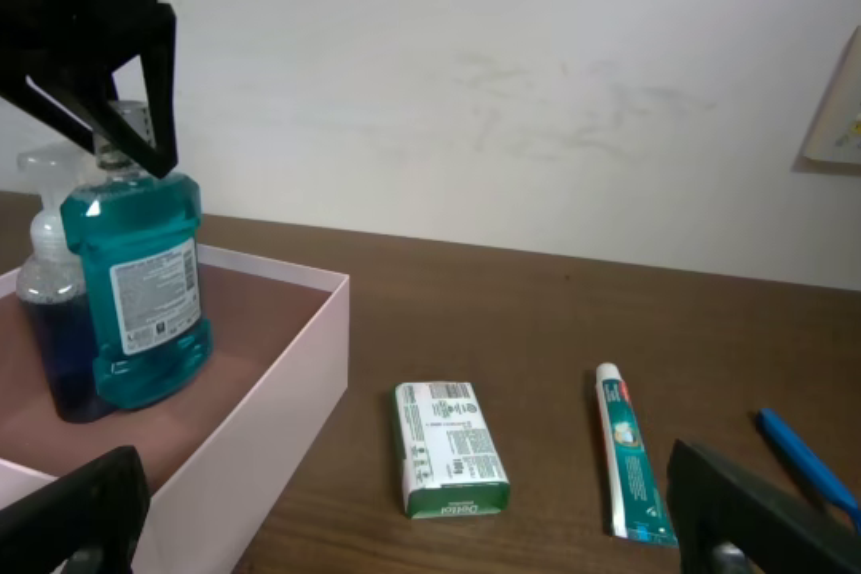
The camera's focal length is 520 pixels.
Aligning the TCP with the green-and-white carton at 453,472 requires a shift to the right.
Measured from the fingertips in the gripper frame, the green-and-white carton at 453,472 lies 0.03m to the right, 0.14m down and 0.14m forward.
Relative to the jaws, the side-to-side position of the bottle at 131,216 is 0.14m to the left.
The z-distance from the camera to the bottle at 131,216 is 0.27m.
